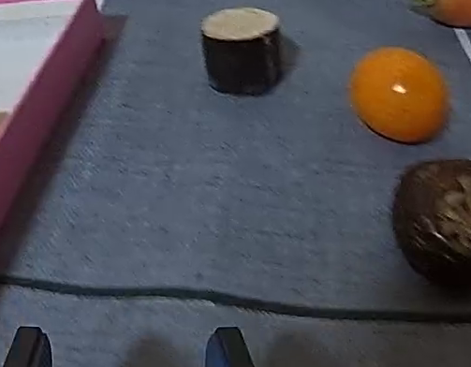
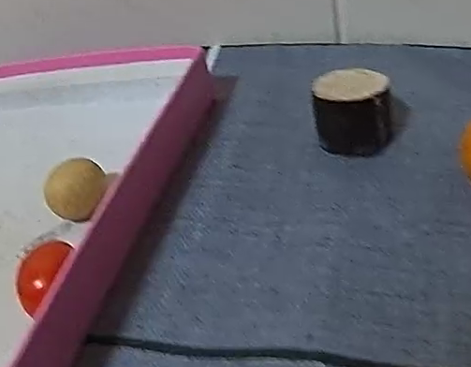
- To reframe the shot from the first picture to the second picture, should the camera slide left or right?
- left
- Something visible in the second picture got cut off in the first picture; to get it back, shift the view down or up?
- up
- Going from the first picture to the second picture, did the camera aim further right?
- no
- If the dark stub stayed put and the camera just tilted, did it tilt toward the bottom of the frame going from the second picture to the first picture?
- yes
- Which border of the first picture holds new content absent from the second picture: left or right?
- right
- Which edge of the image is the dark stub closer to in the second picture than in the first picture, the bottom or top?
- bottom
